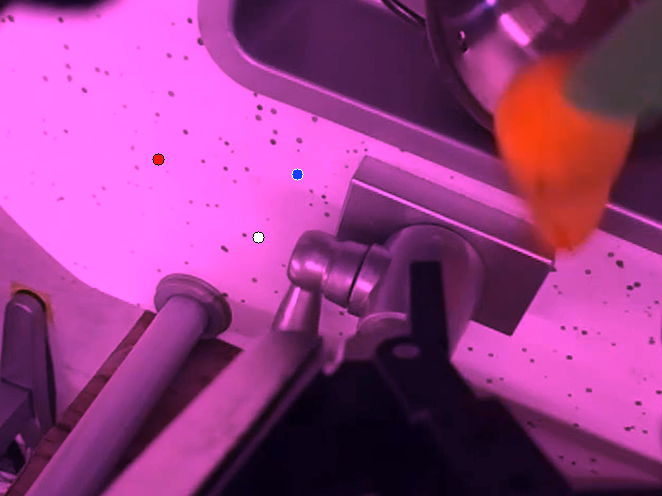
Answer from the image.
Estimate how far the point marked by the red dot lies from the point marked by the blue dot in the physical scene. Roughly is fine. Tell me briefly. Looks like 8 centimetres.
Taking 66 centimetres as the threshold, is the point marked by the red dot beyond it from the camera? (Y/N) N
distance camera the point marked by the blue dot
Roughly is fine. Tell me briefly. The point marked by the blue dot sits about 40 centimetres away.
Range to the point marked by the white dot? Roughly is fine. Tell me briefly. About 45 centimetres from the camera.
